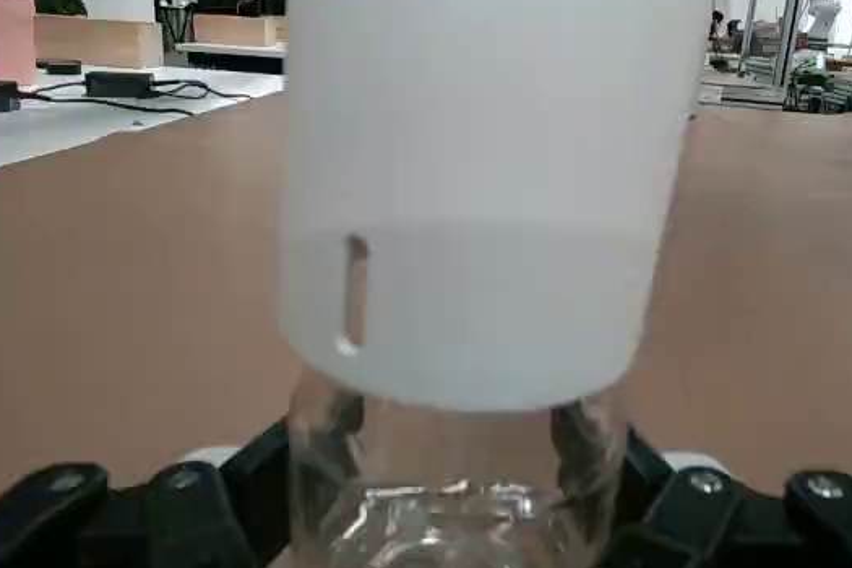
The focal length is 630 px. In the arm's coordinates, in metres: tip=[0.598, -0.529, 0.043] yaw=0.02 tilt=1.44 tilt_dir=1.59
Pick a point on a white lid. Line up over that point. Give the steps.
White lid: pixel (490, 93)
Going straight down, the gripper lands at: (458, 547)
Gap right in the image ≈ 0.004 m
Gap up in the image ≈ -0.055 m (measured in the arm's xy plane; from this camera angle, the point appears above the landing spot)
Image right, in the arm's axes = (cos(yaw), sin(yaw)) = (cos(0.02), sin(0.02)) = (1.000, 0.020)
Image up, in the arm's axes = (-sin(yaw), cos(yaw)) = (-0.020, 1.000)
Move = gap right × image right + gap up × image up = 0.004 × (1.000, 0.020) + (-0.055) × (-0.020, 1.000) = (0.005, -0.055) m
Target = tip + move = (0.598, -0.529) + (0.005, -0.055) = (0.603, -0.584) m
Length of the move = √(0.005² + (-0.055)²) = 0.055 m
Already lined up (within 0.02 m)? 0.055 ≥ 0.02, so no
